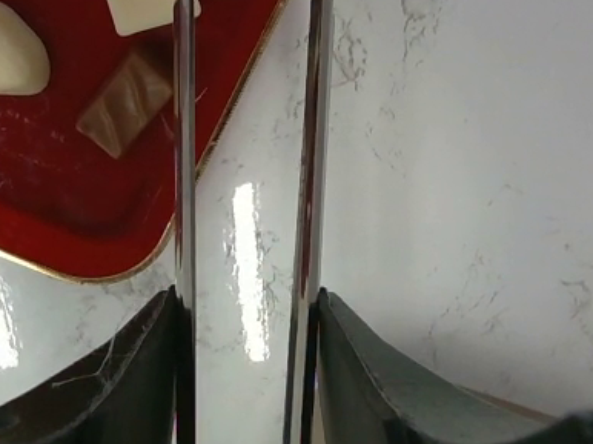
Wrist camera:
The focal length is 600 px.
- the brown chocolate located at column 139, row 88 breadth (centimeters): 1.8
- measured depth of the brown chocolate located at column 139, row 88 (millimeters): 197
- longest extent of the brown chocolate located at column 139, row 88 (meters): 0.033
